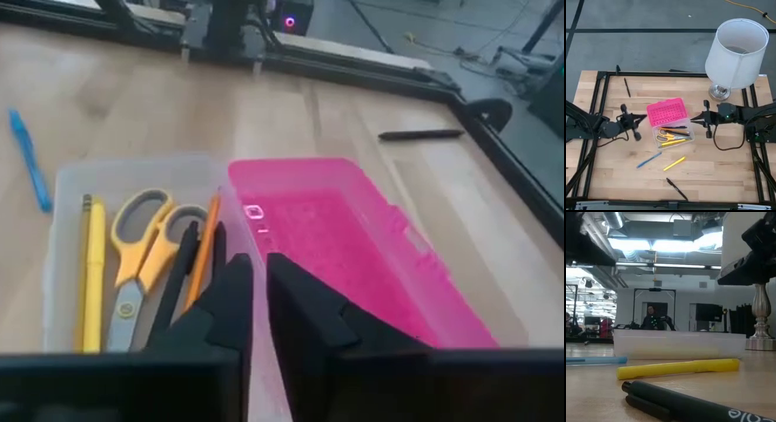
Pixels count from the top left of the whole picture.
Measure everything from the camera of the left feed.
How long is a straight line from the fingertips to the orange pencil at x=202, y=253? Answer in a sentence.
The Euclidean distance from the gripper fingertips to the orange pencil at x=202, y=253 is 6.6 inches.
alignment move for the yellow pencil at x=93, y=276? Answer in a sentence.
Depth aside, aligning with the yellow pencil at x=93, y=276 needs a move of 3.8 inches to the left and 2.9 inches down.
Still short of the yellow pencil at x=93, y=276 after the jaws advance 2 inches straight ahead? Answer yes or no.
yes
